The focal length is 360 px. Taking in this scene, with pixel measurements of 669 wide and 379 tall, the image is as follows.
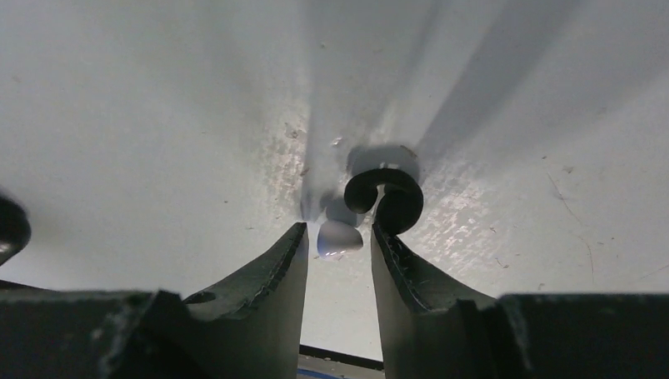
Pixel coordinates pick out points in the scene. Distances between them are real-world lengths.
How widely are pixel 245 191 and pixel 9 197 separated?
0.405 feet

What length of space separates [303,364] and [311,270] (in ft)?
0.656

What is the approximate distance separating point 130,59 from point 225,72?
0.089 ft

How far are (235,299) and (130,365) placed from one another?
41mm

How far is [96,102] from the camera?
0.115 meters

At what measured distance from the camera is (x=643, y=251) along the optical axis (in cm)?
13.6

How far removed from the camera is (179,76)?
10.3cm

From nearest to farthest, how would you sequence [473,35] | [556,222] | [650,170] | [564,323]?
[564,323]
[473,35]
[650,170]
[556,222]

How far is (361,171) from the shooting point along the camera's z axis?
4.83 inches

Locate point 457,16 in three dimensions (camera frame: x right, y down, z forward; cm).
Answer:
(2.7, -3.9, 7.9)

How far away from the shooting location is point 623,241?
0.133m

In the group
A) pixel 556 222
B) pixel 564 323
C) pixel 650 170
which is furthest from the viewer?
pixel 556 222

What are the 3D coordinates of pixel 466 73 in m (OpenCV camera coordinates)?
(0.033, -0.029, 0.089)

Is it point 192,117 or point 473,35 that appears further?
point 192,117

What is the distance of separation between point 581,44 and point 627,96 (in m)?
0.021

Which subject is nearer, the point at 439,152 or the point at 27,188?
the point at 439,152

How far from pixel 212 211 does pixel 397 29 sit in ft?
0.360

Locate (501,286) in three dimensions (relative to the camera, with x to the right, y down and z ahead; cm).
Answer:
(8.2, 4.7, 17.3)

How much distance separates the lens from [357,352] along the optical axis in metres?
0.298

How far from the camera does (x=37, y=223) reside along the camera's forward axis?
0.189 metres

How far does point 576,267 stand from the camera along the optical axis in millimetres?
151

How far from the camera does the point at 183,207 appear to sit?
0.157 m

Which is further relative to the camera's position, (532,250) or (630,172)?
(532,250)
